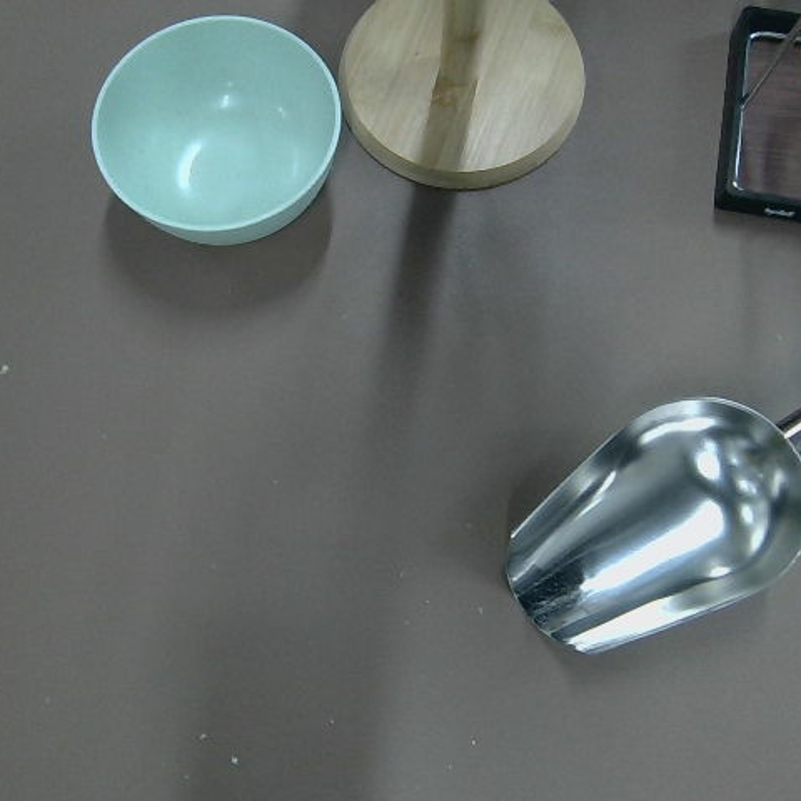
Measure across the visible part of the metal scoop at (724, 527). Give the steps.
Real span ~ 9.7 cm
Opposite edges: (678, 403), (750, 595)
Span in pixels = sqrt((750 - 678)**2 + (595 - 403)**2) = 205 px
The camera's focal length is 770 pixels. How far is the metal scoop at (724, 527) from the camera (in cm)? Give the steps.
Depth = focal length * real span / span in pixels = 770 * 9.7 / 205 = 36.4 cm
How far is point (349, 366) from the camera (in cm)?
43.1
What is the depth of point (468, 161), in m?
0.451
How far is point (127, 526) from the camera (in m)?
0.412
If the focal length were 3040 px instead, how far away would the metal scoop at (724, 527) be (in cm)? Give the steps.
Depth = focal length * real span / span in pixels = 3040 * 9.7 / 205 = 143.8 cm
